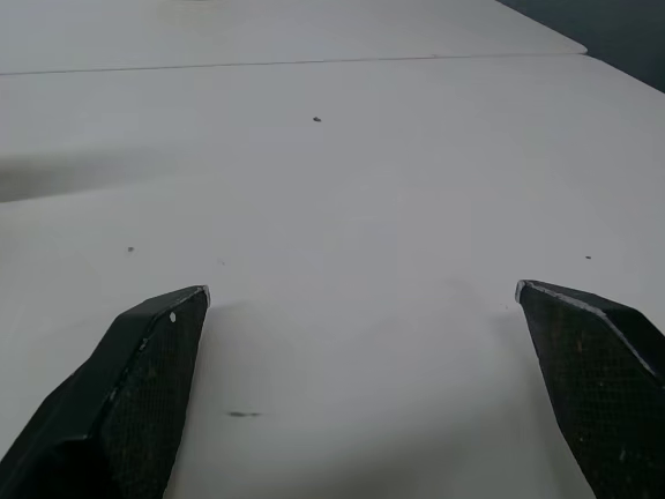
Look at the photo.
Input: Estimate depth: the spot at pixel (211,337). Give it in inches.
Output: 4.3
Input: Estimate depth: the spot at pixel (548,455). Give it in inches.
Output: 3.7
Input: Estimate depth: the spot at pixel (291,477). Give it in inches.
Output: 3.4
Input: Estimate depth: the spot at pixel (253,448). Give it in inches.
Output: 3.5
Input: Estimate depth: the spot at pixel (77,319). Give it in inches.
Output: 4.2
Input: Estimate depth: the spot at pixel (221,411). Give it in inches.
Output: 3.7
